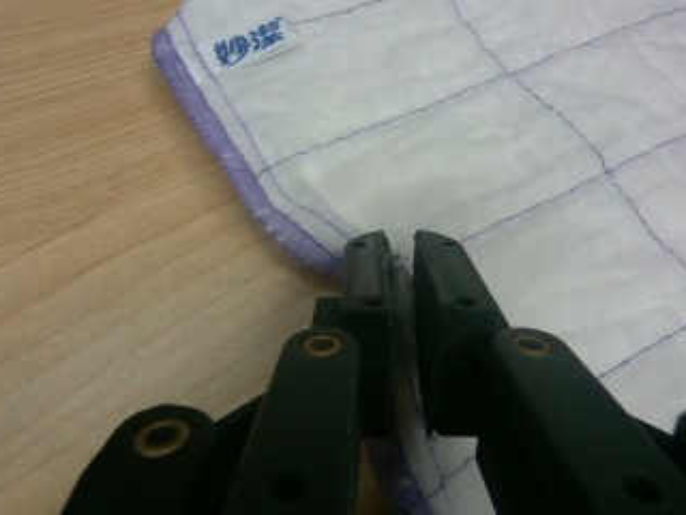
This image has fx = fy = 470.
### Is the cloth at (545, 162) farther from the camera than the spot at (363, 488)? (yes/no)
yes

